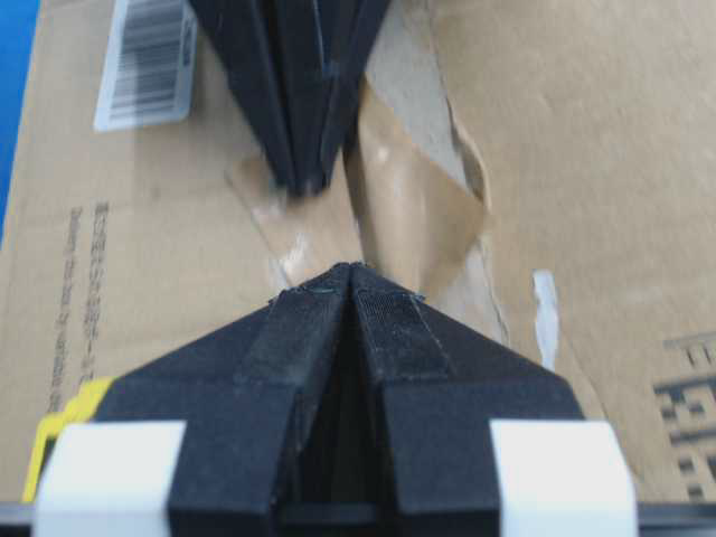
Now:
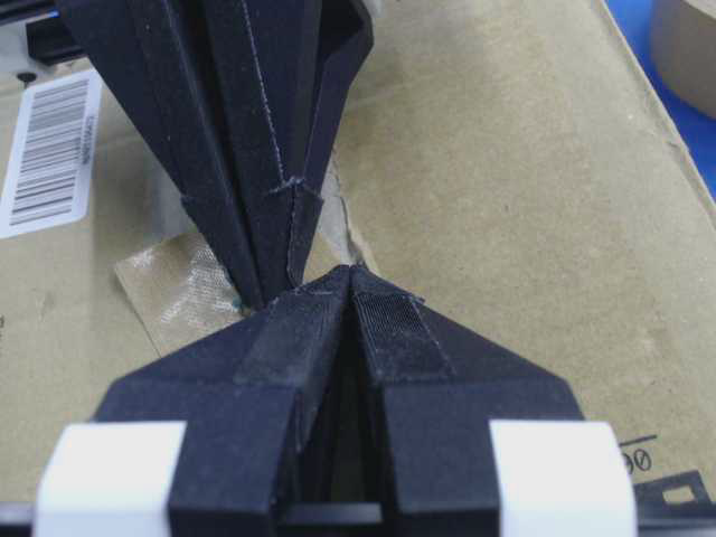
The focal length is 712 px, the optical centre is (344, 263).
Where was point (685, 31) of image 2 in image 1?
out of view
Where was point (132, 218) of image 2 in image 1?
[235, 115]
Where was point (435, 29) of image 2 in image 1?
out of view
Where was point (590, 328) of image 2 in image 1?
[703, 227]
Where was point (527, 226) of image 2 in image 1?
[640, 130]
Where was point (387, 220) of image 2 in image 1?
[496, 122]
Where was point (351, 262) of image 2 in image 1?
[460, 160]
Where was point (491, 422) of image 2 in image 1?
on the gripper
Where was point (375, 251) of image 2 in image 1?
[484, 150]
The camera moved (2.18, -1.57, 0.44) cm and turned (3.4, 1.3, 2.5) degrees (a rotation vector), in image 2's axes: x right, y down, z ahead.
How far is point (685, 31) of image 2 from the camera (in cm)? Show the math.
Match in image 1: out of view, so can't triangulate
Estimated depth ≈ 25.6 cm
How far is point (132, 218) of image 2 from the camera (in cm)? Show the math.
Match in image 1: (235, 115)
Lens distortion: small
Without the rotation = (235, 115) rotated by (-3.4, -1.3, -2.5) degrees = (214, 163)
Disparity in x = 214 - 132 = 82 px
Pixels from centre = 214 - 344 = -130 px
Depth = (focal length × move right - pixels from centre × move ahead) / disparity = (712 × 2.18 - (-130) × 0.44) / 82 = (1552.16 - (-57.2)) / 82 = 1609.36 / 82 = 19.6 cm
